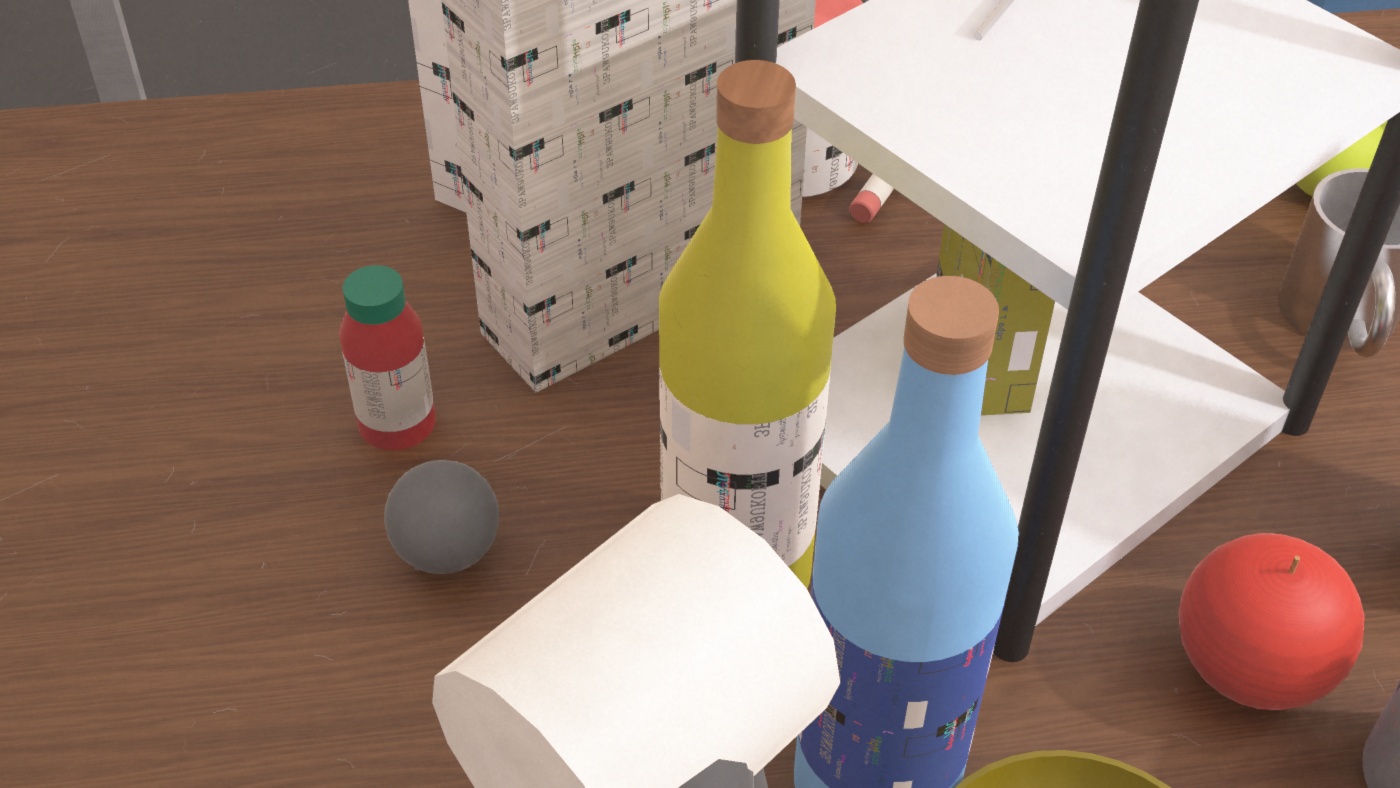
Query: The ball seen at <441, 517> and the bottle seen at <914, 564>: which of them is farther from the lens?
Result: the ball
Query: At what distance from the camera does the surface at <631, 93> appear? Use inches. Spell it out.
Result: thirty-three inches
Query: How far is the ball seen at <441, 517> away from the bottle seen at <914, 564>? Use inches. Spell it out.
Result: eleven inches
Query: Tell me which of the surface at <678, 695> and the surface at <1047, 557> sits nearer to the lens.
Result: the surface at <678, 695>
Query: From the camera's viewpoint, is the surface at <1207, 57> closer in than the surface at <832, 459>? Answer yes or no.
Result: yes
Query: Please estimate how far the surface at <678, 695> lies from the surface at <1207, 57>. Use inches. Spell it out.
Result: twenty inches
Query: Work out how far the surface at <1147, 451> is from the camera's viewpoint. Use inches. Spell it out.
Result: thirty-five inches
